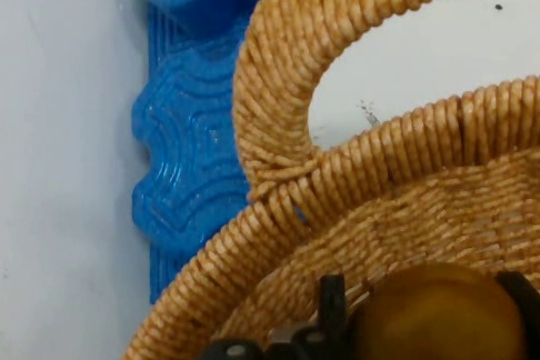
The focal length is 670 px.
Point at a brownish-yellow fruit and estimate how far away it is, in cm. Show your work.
Pixel: (446, 332)
Edges: (354, 345), (523, 333)
Size in the image = √((523 − 354)² + (345 − 333)²) = 169 px
Real size ≈ 4.0 cm
Depth = focal length × real size ÷ size in the image = 670 × 4.0 ÷ 169 = 15.9 cm
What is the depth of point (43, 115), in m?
0.344
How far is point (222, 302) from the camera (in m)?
0.178
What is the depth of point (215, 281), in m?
0.172
